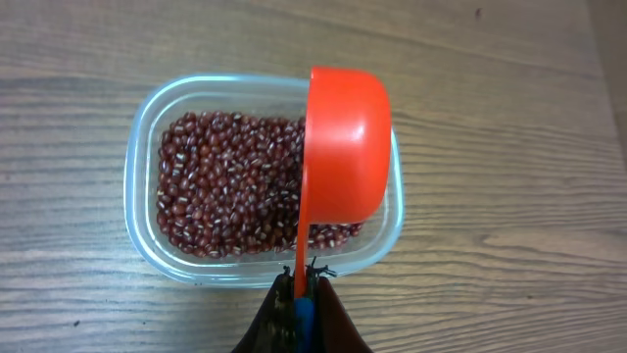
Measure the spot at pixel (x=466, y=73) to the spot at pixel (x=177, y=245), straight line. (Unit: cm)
roughly 33.2 centimeters
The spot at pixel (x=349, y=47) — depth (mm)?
It's 303 millimeters away.
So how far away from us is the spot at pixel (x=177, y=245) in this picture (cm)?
Roughly 18.3 centimeters.
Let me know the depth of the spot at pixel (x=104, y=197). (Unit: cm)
21.5 centimeters, roughly.
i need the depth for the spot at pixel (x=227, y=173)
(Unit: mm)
Approximately 205 millimeters.
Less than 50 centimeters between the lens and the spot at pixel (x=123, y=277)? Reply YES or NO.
YES
